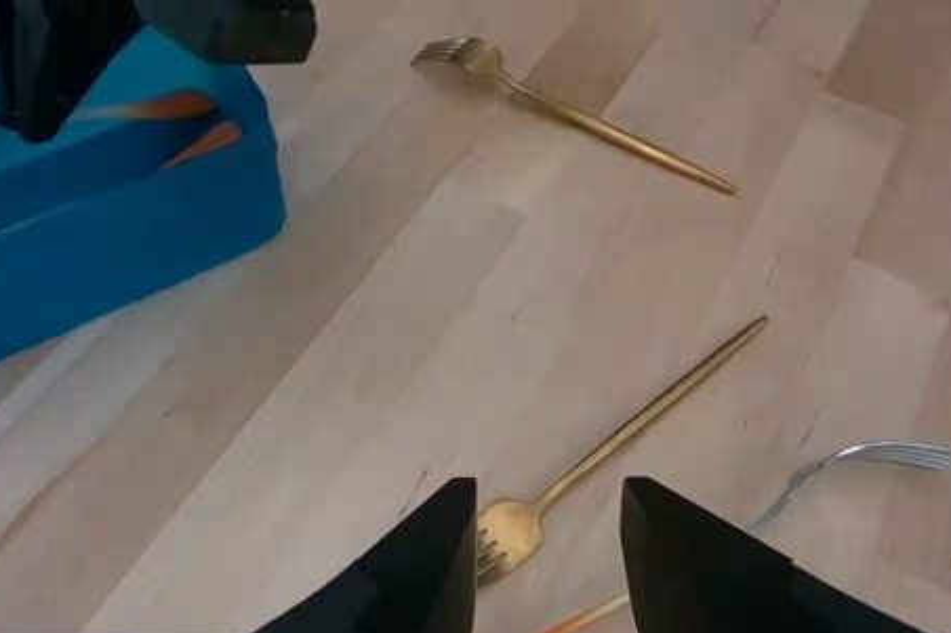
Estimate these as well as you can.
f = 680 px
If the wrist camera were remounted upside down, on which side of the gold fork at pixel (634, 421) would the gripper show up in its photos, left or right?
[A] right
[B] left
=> A
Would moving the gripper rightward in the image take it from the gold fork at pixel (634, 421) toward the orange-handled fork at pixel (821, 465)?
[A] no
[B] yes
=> B
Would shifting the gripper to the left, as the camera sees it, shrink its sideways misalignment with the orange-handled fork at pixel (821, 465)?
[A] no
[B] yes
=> A
